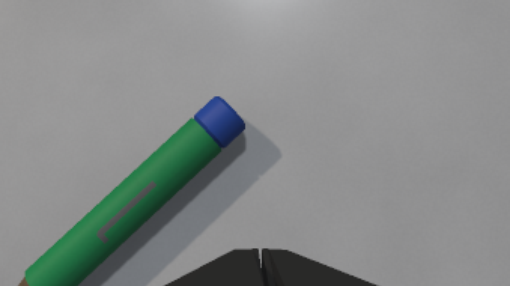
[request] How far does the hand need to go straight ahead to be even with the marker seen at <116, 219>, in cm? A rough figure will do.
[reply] Approx. 3 centimetres.
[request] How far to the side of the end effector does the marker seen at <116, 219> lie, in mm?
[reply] 35 millimetres to the left, approximately.
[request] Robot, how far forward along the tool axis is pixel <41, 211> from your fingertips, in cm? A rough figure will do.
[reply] 5 centimetres ahead.
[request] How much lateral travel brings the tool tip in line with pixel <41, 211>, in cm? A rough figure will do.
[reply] Roughly 6 centimetres to the left.
